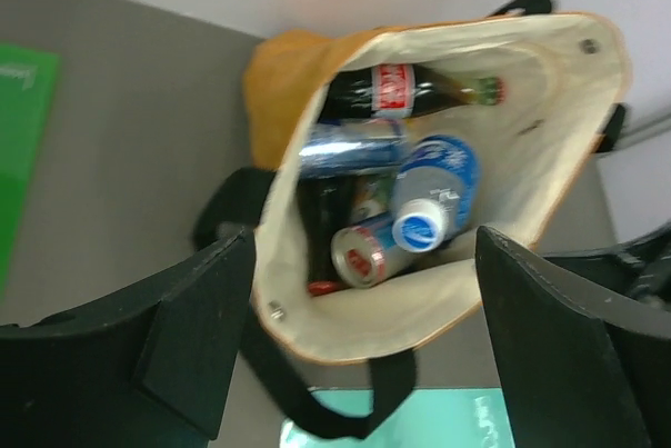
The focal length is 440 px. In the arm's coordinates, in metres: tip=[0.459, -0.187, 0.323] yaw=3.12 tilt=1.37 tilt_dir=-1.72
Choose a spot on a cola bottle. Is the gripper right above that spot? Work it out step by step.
Cola bottle: pixel (400, 89)
Spot straight below the gripper: (198, 334)
Error right in the picture ≈ 0.124 m
Error up in the picture ≈ 0.216 m
Picture right, in the arm's axes = (cos(yaw), sin(yaw)) = (cos(3.12), sin(3.12)) = (-1.000, 0.022)
Picture up, in the arm's axes = (-sin(yaw), cos(yaw)) = (-0.022, -1.000)
Move = error right * picture right + error up * picture up = 0.124 * (-1.000, 0.022) + 0.216 * (-0.022, -1.000) = (-0.129, -0.213) m
New position = tip + move = (0.459, -0.187) + (-0.129, -0.213) = (0.330, -0.400) m
Length of the move = sqrt((-0.129)^2 + (-0.213)^2) = 0.249 m
Lined up (within 0.02 m)? 0.249 >= 0.02, so no
